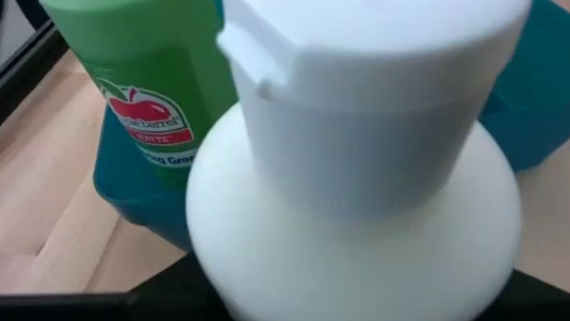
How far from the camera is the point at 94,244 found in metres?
0.202

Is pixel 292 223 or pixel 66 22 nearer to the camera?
pixel 292 223

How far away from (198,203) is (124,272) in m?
0.150

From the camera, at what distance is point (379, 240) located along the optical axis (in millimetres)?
55

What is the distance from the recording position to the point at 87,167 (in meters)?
0.239

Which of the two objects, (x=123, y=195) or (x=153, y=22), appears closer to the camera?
(x=153, y=22)

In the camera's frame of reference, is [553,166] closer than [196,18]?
No

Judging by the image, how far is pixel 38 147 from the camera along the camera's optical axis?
10.06 inches

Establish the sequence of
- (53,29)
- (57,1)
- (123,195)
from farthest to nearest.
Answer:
(53,29) → (123,195) → (57,1)

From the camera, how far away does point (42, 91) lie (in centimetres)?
29.7

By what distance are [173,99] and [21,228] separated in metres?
0.169

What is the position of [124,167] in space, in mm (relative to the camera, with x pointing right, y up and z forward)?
(-72, -3, 155)

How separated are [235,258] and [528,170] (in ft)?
0.701

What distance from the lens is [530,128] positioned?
159 mm

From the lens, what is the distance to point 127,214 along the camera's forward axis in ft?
0.476

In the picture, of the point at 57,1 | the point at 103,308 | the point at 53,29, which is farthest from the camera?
the point at 53,29

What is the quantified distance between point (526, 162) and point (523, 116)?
5.7 centimetres

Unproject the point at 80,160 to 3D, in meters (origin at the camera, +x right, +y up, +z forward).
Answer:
(-0.143, 0.000, 0.244)

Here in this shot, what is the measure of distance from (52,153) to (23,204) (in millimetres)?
43

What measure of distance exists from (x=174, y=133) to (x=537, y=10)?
8.60 inches

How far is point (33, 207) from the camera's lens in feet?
0.728

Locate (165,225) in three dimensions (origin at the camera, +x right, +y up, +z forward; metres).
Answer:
(-0.053, -0.029, 0.154)

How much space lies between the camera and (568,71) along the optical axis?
0.188 m
